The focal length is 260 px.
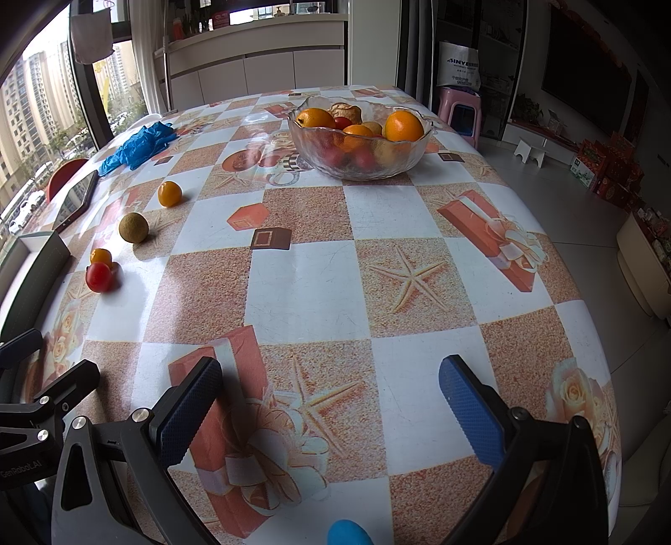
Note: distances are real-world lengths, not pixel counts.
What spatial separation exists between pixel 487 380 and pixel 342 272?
9.8cm

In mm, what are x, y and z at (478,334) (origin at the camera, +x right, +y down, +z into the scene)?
(79, 25, 119)

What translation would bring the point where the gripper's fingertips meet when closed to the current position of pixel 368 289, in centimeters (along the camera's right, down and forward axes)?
(2.0, -3.5, 0.9)

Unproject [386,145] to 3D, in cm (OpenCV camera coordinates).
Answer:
(4.0, -9.8, 15.7)

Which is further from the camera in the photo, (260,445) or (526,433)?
(260,445)

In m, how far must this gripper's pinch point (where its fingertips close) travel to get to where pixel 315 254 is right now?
0.06

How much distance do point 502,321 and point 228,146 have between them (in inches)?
12.63

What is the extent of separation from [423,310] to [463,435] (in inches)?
2.67

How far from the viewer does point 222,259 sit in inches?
5.99

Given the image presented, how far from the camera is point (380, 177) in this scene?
191 millimetres

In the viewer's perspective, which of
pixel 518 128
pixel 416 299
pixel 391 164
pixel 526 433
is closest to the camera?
pixel 526 433

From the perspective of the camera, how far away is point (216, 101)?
1.16m

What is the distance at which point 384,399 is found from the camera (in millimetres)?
104

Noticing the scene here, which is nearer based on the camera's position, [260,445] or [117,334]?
[260,445]

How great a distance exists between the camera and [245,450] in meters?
0.09

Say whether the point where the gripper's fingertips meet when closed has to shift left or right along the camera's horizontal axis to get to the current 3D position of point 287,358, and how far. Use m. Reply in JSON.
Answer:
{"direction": "left", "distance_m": 0.021}

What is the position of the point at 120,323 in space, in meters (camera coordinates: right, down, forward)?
(-0.135, 0.024, 0.124)

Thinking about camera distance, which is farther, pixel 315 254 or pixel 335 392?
pixel 315 254

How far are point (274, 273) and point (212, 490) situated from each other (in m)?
0.12

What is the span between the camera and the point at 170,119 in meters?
0.41

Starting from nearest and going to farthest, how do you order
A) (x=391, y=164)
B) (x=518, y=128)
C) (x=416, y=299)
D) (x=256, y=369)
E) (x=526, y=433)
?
(x=526, y=433)
(x=256, y=369)
(x=416, y=299)
(x=391, y=164)
(x=518, y=128)

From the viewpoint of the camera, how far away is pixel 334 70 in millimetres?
1094

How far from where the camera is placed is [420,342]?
11.9cm

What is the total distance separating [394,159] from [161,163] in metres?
0.29

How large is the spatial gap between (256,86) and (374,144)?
1.52 meters

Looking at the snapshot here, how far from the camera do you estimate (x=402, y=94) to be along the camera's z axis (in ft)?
1.30

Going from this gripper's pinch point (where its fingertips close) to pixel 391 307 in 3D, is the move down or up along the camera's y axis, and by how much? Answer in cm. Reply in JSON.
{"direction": "up", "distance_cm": 2.6}
